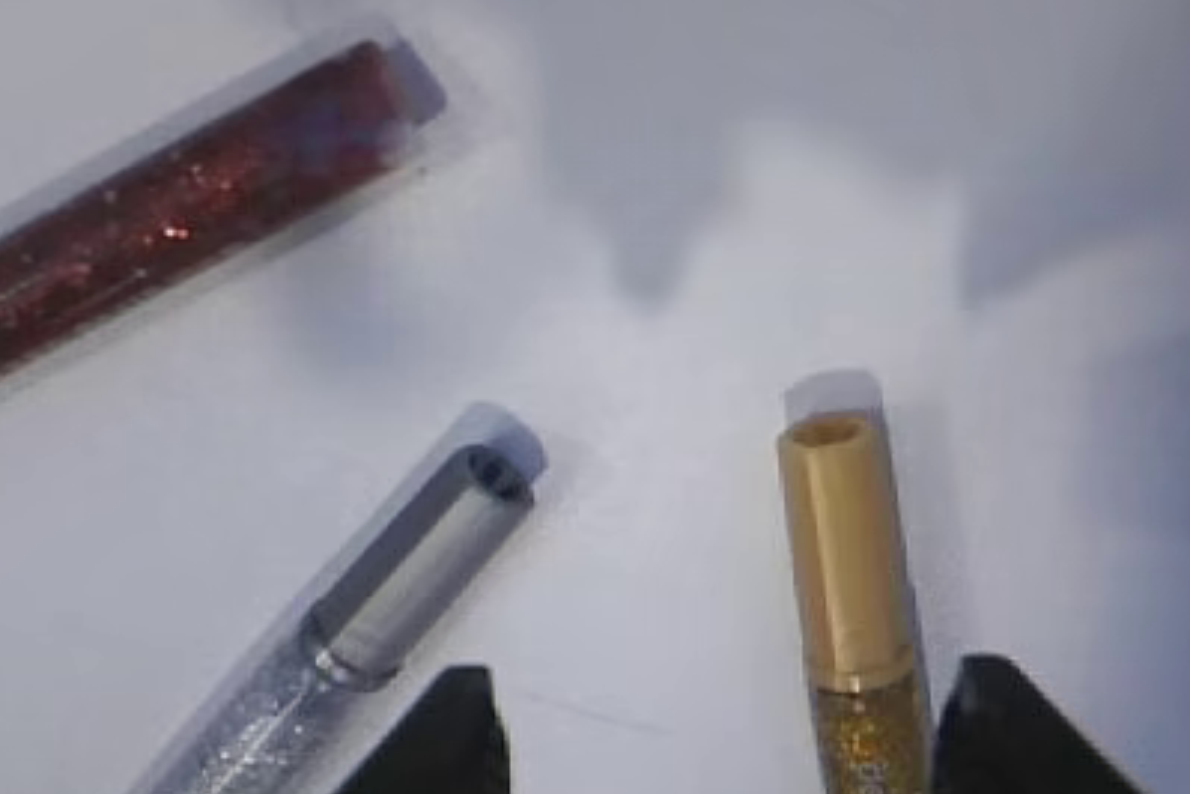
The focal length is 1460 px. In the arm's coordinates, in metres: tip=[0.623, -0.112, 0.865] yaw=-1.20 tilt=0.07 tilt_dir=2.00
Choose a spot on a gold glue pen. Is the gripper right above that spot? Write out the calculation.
Gold glue pen: at (845, 526)
Going straight down, the gripper lands at: (741, 380)
Gap right in the picture ≈ 0.013 m
Gap up in the picture ≈ -0.014 m
Picture right, in the arm's axes = (cos(yaw), sin(yaw)) = (cos(-1.20), sin(-1.20)) = (0.362, -0.932)
Picture up, in the arm's axes = (-sin(yaw), cos(yaw)) = (0.932, 0.362)
Move = gap right · picture right + gap up · picture up = 0.013 · (0.362, -0.932) + (-0.014) · (0.932, 0.362) = (-0.008, -0.017) m
Goal = tip + move = (0.623, -0.112) + (-0.008, -0.017) = (0.615, -0.129) m
Length of the move = √((-0.008)² + (-0.017)²) = 0.019 m
Lined up (within 0.02 m)? 0.019 < 0.02, so yes
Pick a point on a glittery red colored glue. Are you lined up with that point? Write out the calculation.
Glittery red colored glue: at (314, 138)
Going straight down, the gripper lands at: (741, 380)
Gap right in the picture ≈ -0.048 m
Gap up in the picture ≈ 0.031 m
Picture right, in the arm's axes = (cos(yaw), sin(yaw)) = (cos(-1.20), sin(-1.20)) = (0.362, -0.932)
Picture up, in the arm's axes = (-sin(yaw), cos(yaw)) = (0.932, 0.362)
Move = gap right · picture right + gap up · picture up = -0.048 · (0.362, -0.932) + 0.031 · (0.932, 0.362) = (0.012, 0.056) m
Goal = tip + move = (0.623, -0.112) + (0.012, 0.056) = (0.635, -0.056) m
Length of the move = √(0.012² + 0.056²) = 0.057 m
Lined up (within 0.02 m)? 0.057 ≥ 0.02, so no
